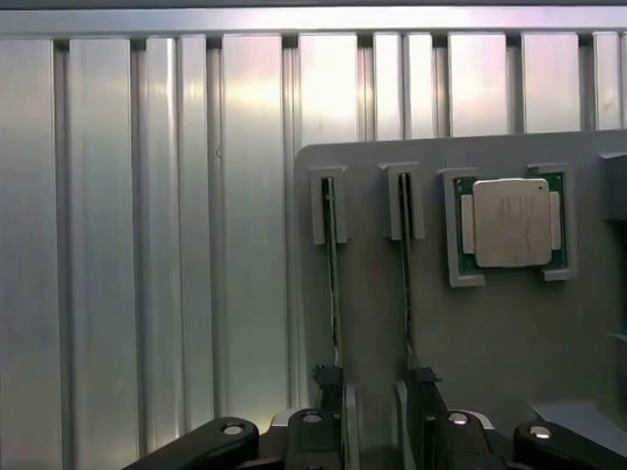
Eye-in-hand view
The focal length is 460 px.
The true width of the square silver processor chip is 4 centimeters.
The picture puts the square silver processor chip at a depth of 22 centimeters.
